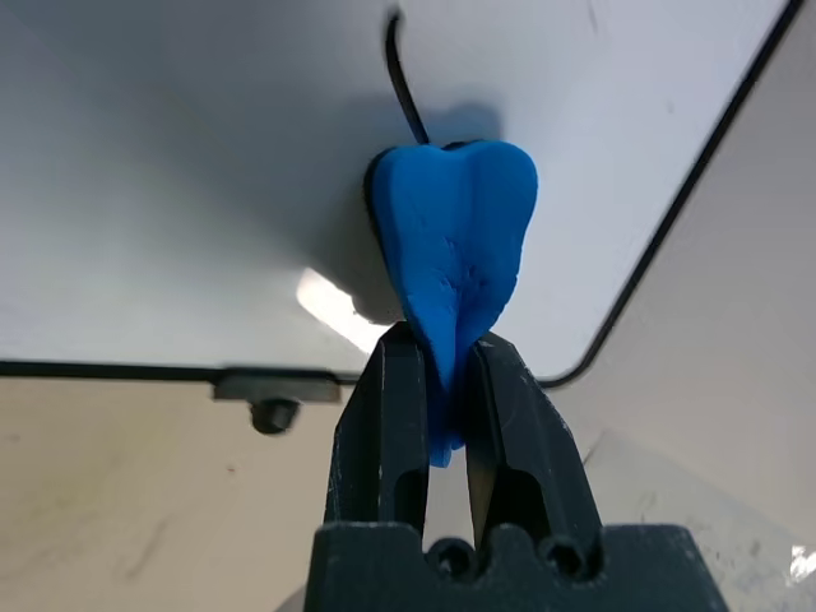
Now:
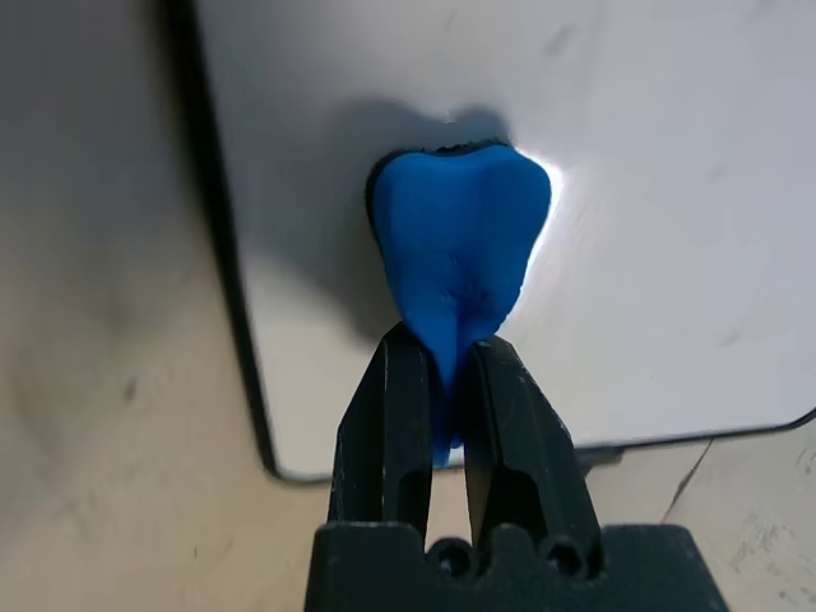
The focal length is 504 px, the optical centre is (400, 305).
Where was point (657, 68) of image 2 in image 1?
out of view
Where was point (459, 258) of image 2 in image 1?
moved
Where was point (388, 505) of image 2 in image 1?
on the gripper
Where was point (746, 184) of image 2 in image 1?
out of view
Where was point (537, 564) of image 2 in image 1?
on the gripper
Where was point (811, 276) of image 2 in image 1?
[546, 130]
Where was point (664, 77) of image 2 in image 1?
out of view
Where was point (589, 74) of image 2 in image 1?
out of view
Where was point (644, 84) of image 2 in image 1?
out of view
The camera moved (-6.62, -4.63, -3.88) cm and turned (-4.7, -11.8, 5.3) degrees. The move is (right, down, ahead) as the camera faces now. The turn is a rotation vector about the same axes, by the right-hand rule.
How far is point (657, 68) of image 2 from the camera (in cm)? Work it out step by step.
In image 1: out of view, so can't triangulate
Depth ≈ 10.0 cm
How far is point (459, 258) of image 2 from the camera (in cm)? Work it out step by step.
In image 1: it moved, so can't triangulate
Depth ≈ 10.3 cm
